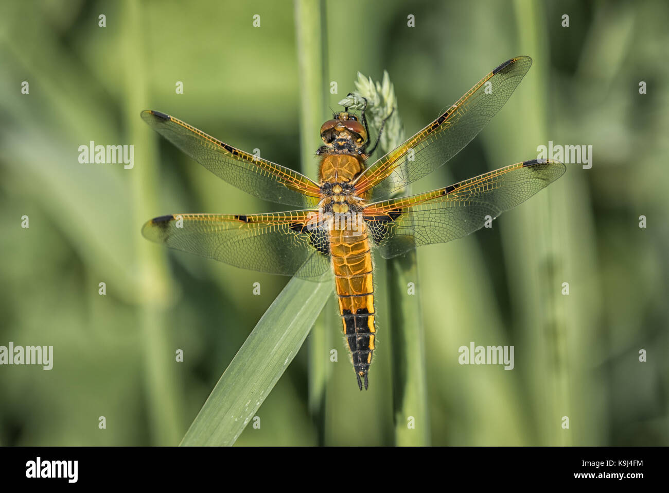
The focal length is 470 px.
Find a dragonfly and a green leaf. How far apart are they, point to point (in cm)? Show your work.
Dragonfly: at (352, 200), depth ≈ 8.5 cm
Green leaf: at (258, 364), depth ≈ 7.4 cm
Difference across the image ≈ 3.1 cm
Depth difference = 8.5 − 7.4 = 1.1 cm
Distance = √(difference across the image² + depth difference²) = √(3.1² + 1.1²) = 3.3 cm
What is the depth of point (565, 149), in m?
0.097
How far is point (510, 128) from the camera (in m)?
0.091
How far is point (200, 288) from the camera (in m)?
0.100
